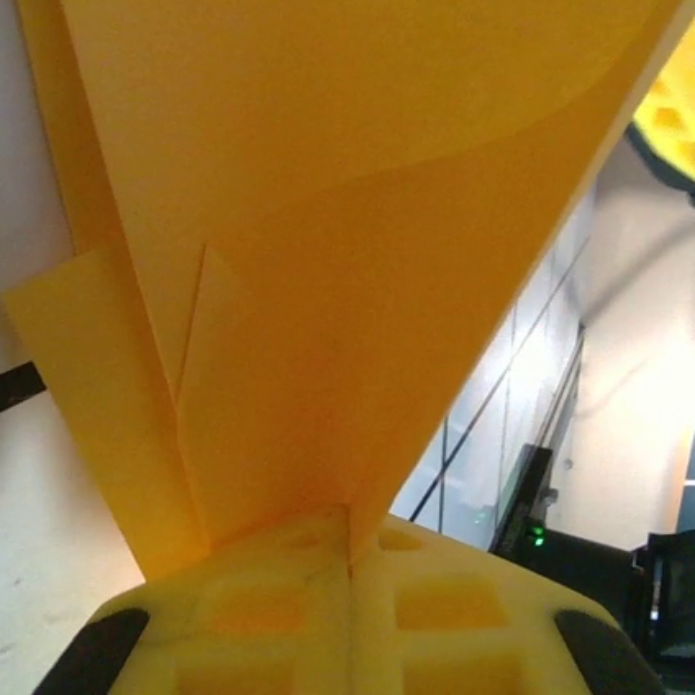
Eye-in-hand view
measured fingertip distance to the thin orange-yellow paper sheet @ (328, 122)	5.9cm
